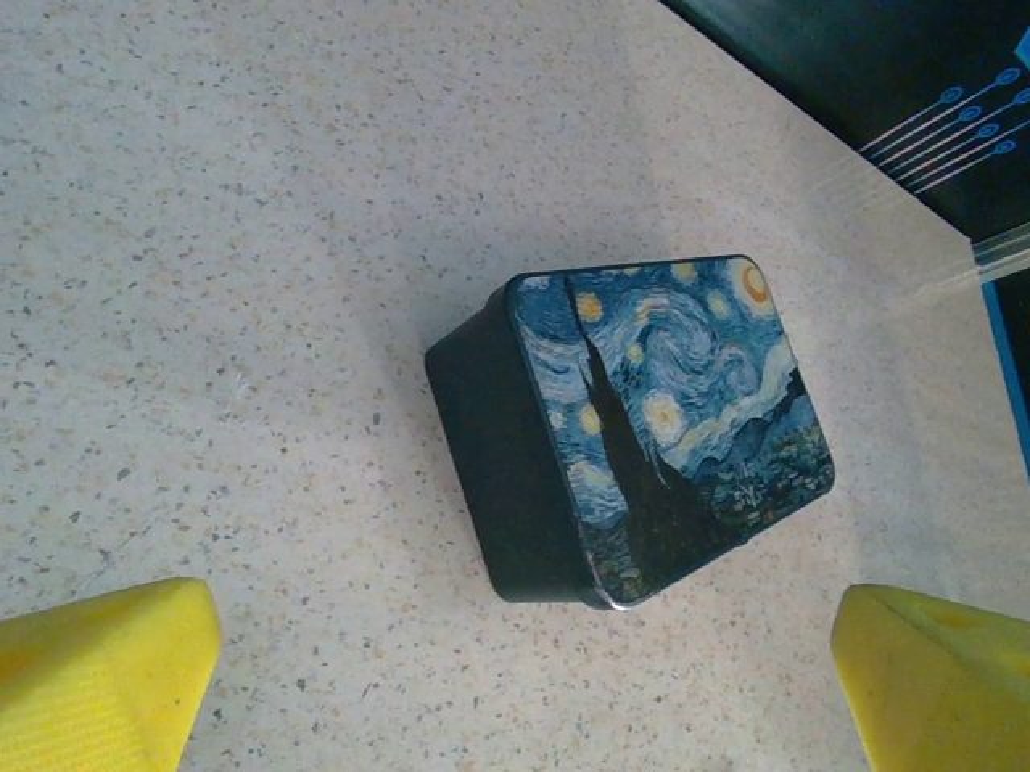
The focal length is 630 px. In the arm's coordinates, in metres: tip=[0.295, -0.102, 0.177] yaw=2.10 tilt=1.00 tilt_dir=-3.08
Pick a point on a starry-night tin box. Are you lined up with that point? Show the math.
Starry-night tin box: pixel (631, 427)
Where the gripper would land if lowered straight down: (257, 622)
Error right in the image: about 0.112 m
Error up in the image: about 0.073 m
Image right, in the arm's axes = (cos(yaw), sin(yaw)) = (cos(2.10), sin(2.10)) = (-0.505, 0.863)
Image up, in the arm's axes = (-sin(yaw), cos(yaw)) = (-0.863, -0.505)
Move = error right * image right + error up * image up = 0.112 * (-0.505, 0.863) + 0.073 * (-0.863, -0.505) = (-0.120, 0.060) m
Goal = tip + move = (0.295, -0.102) + (-0.120, 0.060) = (0.175, -0.042) m
Distance to move = sqrt((-0.120)^2 + 0.060^2) = 0.134 m
Lined up (within 0.02 m)? 0.134 >= 0.02, so no
